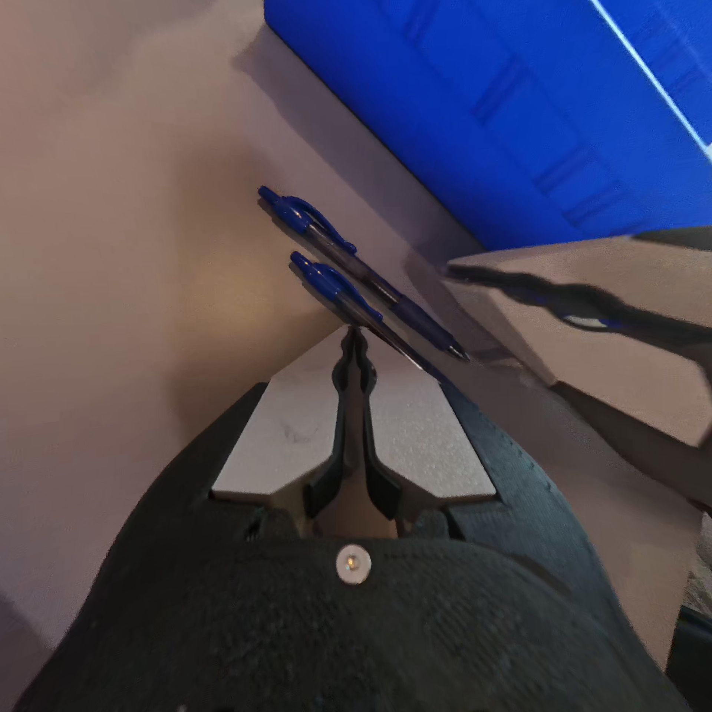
Q1. Is the spot at pixel (626, 645) at less than 2 centimetres from the camera? Write 1 for yes and 0 for no.
A1. 0

Q2. Which is further into the scene, the spot at pixel (253, 618) or the spot at pixel (666, 651)?
A2. spot at pixel (666, 651)

Q3. Of the two, the spot at pixel (389, 66) and the spot at pixel (415, 444), which one is farther back?
A3. spot at pixel (389, 66)

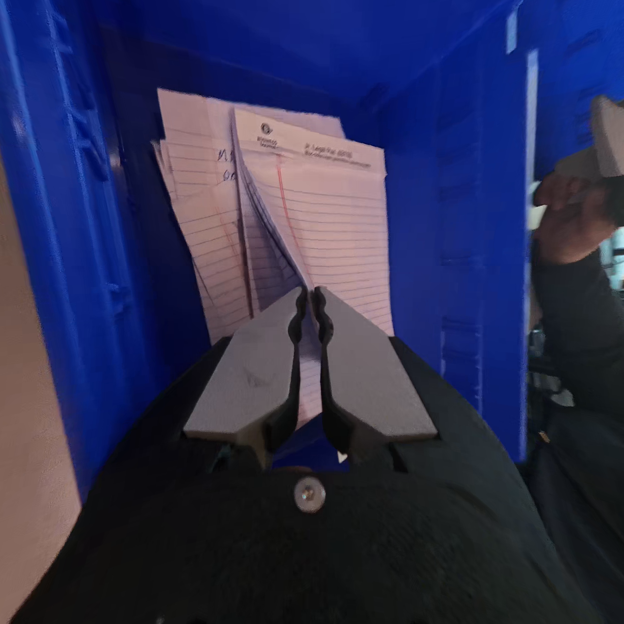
Q4. Is the spot at pixel (309, 28) at less than 8.3 centimetres from the camera? Write 1 for yes and 0 for no.
A4. 0

Q5. Which is further into the scene, the spot at pixel (153, 77) or the spot at pixel (126, 441)?
A5. spot at pixel (153, 77)

Q6. Of the two, the spot at pixel (618, 561) and the spot at pixel (1, 410), which one is farther back?
A6. spot at pixel (618, 561)

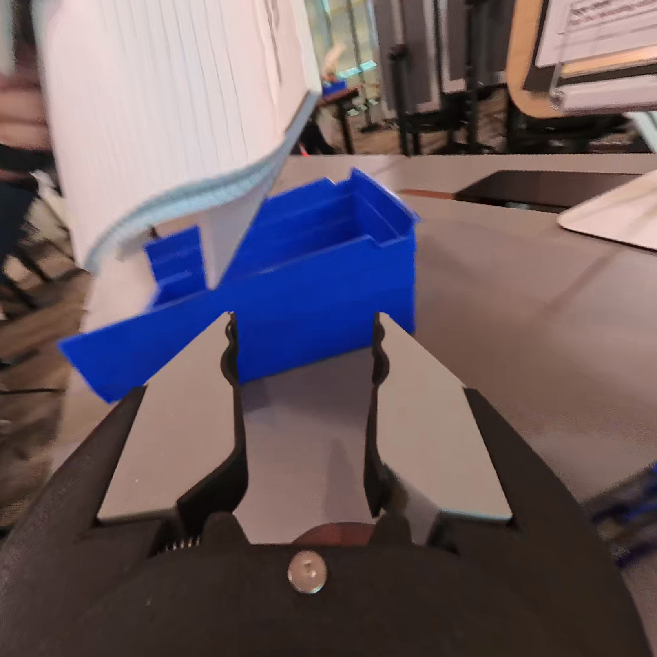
Q7. Is the spot at pixel (359, 440) at less than 44 centimetres from the camera? Write 1 for yes and 0 for no.
A7. 1

Q8. Which is further into the scene, the spot at pixel (210, 301) or the spot at pixel (181, 284)?
A8. spot at pixel (181, 284)

Q9. Of the two, the spot at pixel (34, 322) and the spot at pixel (165, 370), which one is farther back?
A9. spot at pixel (34, 322)

